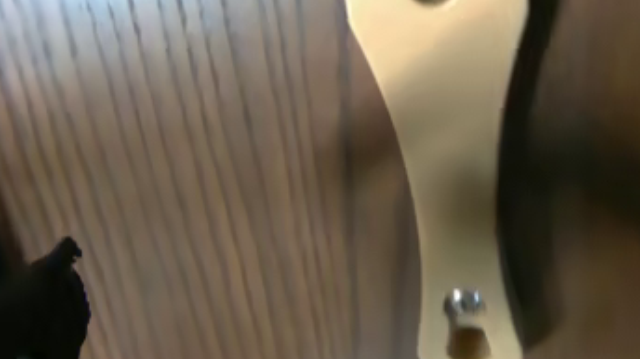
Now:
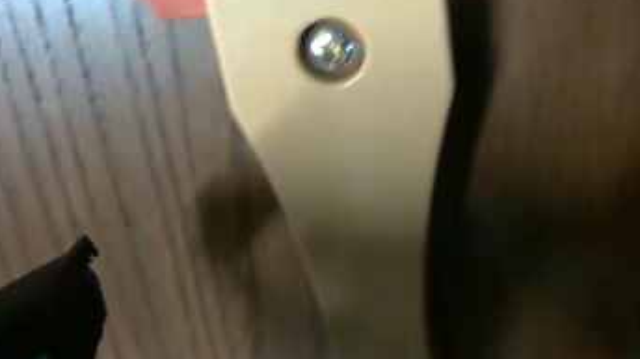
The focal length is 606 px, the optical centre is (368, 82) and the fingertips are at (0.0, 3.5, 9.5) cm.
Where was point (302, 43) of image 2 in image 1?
out of view
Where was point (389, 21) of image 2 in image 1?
out of view
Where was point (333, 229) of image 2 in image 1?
[421, 119]
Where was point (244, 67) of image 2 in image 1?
out of view
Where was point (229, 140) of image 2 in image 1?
[339, 55]
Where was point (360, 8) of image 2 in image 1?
out of view
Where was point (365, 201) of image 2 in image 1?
[452, 101]
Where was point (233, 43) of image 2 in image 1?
out of view
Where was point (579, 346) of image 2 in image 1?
[618, 230]
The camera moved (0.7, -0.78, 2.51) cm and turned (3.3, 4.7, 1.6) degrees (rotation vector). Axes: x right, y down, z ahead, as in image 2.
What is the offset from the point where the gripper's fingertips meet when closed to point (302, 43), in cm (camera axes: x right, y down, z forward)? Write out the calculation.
Same point in image 1: out of view, so can't triangulate
Estimated depth ≈ 8.5 cm
Right of the camera = (x - centre x) · depth / focal length = (302 - 368) · 8.5 / 606 = -0.9 cm
Down from the camera = (y - centre y) · depth / focal length = (43 - 82) · 8.5 / 606 = -0.5 cm
From the fingertips = (right, down, depth) - fingertips = (-0.9, -0.5, 8.5) - (0.0, 3.5, 9.5) = (-0.9, -4.0, -1.0) cm
Between the fingers? no
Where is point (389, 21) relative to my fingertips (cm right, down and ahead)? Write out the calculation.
Same point in image 1: out of view, so can't triangulate
Estimated depth ≈ 8.2 cm
Right of the camera = (x - centre x) · depth / focal length = (389 - 368) · 8.2 / 606 = 0.3 cm
Down from the camera = (y - centre y) · depth / focal length = (21 - 82) · 8.2 / 606 = -0.8 cm
From the fingertips = (right, down, depth) - fingertips = (0.3, -0.8, 8.2) - (0.0, 3.5, 9.5) = (0.3, -4.3, -1.3) cm
Between the fingers? no
